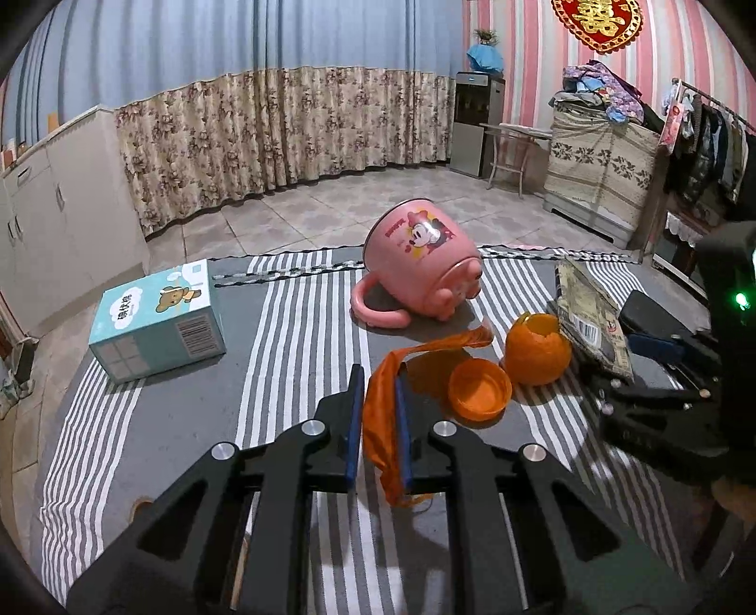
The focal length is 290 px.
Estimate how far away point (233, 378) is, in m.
0.175
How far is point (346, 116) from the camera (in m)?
1.949
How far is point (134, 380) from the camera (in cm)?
15.9
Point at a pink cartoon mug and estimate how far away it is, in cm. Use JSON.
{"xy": [421, 260], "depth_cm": 18.9}
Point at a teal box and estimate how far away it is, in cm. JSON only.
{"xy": [158, 322], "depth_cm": 15.2}
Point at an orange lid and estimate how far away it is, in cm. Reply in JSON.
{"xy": [480, 389], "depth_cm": 16.4}
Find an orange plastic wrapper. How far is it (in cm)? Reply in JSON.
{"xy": [381, 426], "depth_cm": 9.9}
